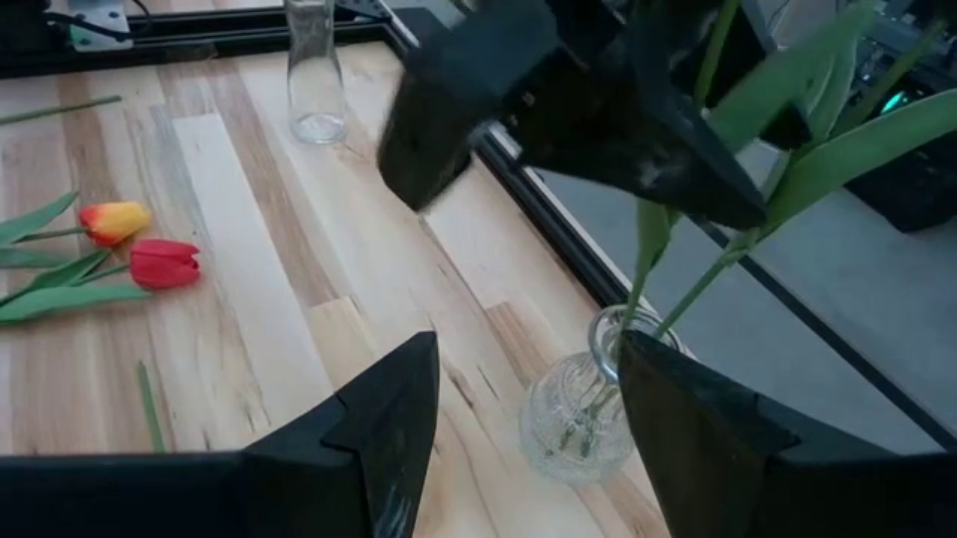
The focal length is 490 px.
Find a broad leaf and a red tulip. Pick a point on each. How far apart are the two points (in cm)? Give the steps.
Broad leaf: at (27, 223), depth ≈ 37.0 cm
Red tulip: at (165, 268), depth ≈ 34.6 cm
Offset across the image ≈ 12.8 cm
Depth offset = 37.0 - 34.6 = 2.4 cm
Distance = √(offset across the image² + depth offset²) = √(12.8² + 2.4²) = 13.0 cm
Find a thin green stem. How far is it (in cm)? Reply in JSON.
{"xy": [725, 24], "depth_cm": 15.8}
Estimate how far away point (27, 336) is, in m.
0.32
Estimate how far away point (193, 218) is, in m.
0.40
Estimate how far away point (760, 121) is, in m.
0.16
